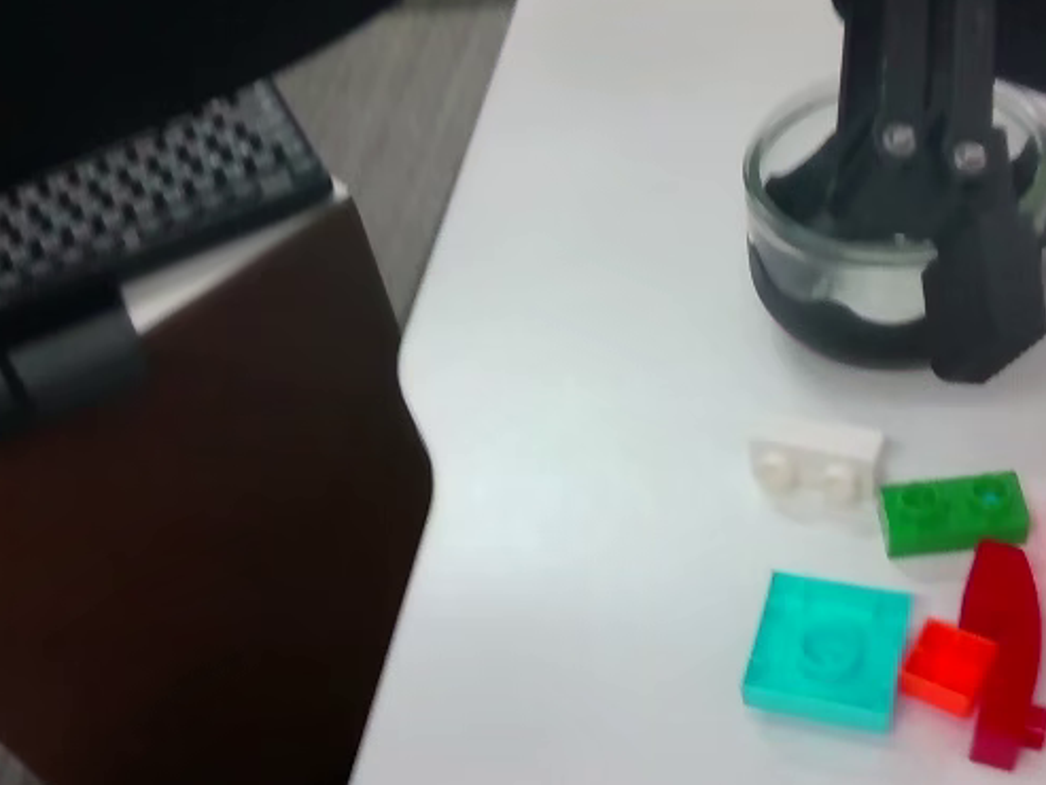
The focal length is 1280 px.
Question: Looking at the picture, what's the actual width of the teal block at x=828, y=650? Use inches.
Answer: 1.2 inches

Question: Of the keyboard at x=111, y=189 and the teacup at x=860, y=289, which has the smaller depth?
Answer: the teacup

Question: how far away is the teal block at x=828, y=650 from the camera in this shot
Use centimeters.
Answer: 28.2 centimeters

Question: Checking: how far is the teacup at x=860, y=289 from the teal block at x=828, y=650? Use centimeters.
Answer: 8.8 centimeters

